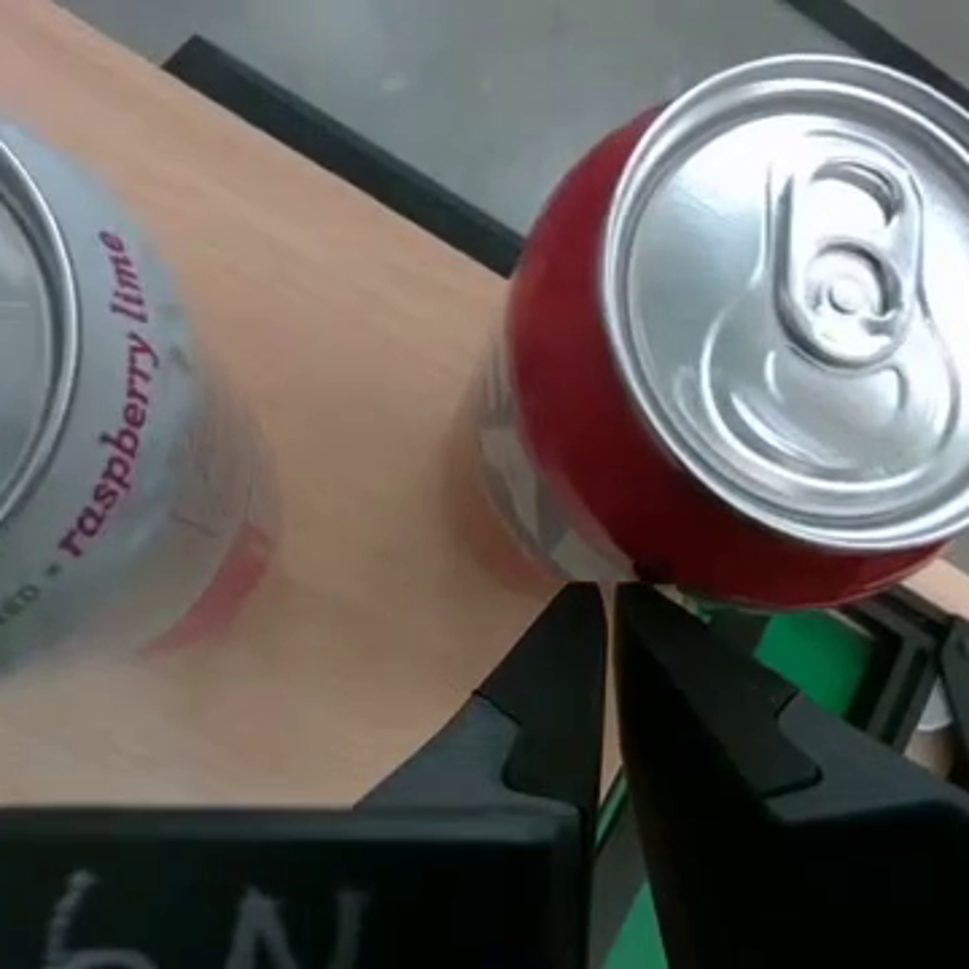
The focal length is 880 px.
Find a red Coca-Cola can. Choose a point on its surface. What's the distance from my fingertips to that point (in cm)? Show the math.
Where the fingertips would meet: pixel (626, 625), depth: about 10.9 cm
Red Coca-Cola can: pixel (776, 388), depth: about 8.3 cm
Forward = object depth - fingertip depth = 8.3 - 10.9 = -2.6 cm
Right of the fingertips: about 1.2 cm
Down from the fingertips: about -2.7 cm
Total distance = sqrt(forward^2 + right^2 + down^2) = sqrt((-2.6)^2 + 1.2^2 + (-2.7)^2) = 3.9 cm
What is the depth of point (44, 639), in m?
0.086
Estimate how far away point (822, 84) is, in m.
0.091
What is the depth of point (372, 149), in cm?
73.8
